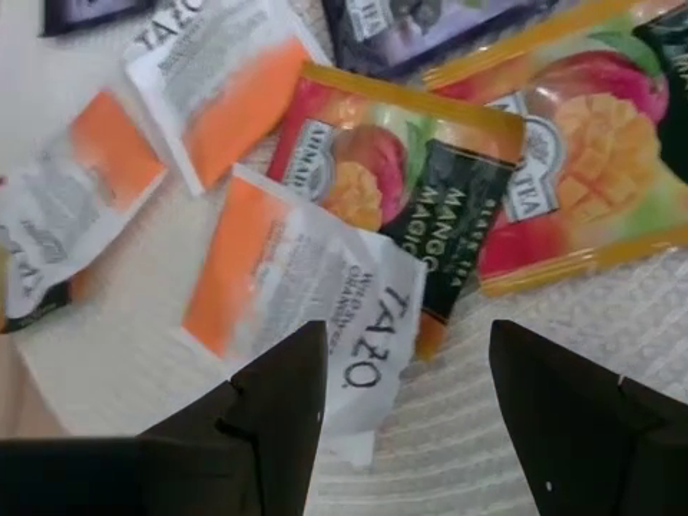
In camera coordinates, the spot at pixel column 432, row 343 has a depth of 13 cm.
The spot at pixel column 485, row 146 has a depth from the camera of 13 cm.
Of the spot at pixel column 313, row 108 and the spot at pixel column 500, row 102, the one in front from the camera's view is the spot at pixel column 500, row 102.
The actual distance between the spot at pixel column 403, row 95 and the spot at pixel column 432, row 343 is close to 8 cm.
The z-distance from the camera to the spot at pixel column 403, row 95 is 14 cm.
